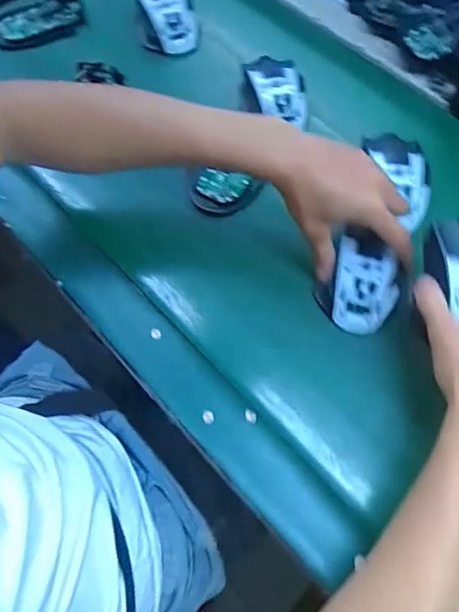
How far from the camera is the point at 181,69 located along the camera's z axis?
60.9 centimetres

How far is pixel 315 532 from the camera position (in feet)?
1.267

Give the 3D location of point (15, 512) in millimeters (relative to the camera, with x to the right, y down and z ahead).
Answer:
(-162, 156, 400)

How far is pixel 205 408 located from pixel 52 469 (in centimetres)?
14.7

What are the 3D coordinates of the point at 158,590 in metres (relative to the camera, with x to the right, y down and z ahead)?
(-0.067, 0.268, 0.499)

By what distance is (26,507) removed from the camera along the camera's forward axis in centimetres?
41.3

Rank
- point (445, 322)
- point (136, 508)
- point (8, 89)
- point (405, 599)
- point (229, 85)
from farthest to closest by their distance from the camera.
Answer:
1. point (229, 85)
2. point (136, 508)
3. point (8, 89)
4. point (445, 322)
5. point (405, 599)

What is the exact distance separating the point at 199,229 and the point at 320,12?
1.188 ft

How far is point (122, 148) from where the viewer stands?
42.1 centimetres

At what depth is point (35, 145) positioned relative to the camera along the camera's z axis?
0.441m

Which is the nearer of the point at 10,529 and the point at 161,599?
the point at 10,529

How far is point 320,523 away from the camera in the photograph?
0.390 m

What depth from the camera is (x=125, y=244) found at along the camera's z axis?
507 mm

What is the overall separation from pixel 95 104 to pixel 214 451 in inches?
11.41

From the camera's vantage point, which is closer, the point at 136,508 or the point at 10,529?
the point at 10,529

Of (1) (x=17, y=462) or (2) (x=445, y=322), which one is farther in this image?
(1) (x=17, y=462)

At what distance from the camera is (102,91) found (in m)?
0.400

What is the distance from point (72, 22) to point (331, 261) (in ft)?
1.542

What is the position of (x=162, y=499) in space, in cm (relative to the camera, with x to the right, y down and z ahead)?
(-6.8, 19.6, 53.1)

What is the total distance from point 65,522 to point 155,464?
0.411ft

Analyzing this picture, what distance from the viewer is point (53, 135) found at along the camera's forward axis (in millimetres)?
431

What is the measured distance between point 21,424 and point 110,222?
205mm

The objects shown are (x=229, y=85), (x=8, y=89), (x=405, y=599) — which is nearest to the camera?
(x=405, y=599)
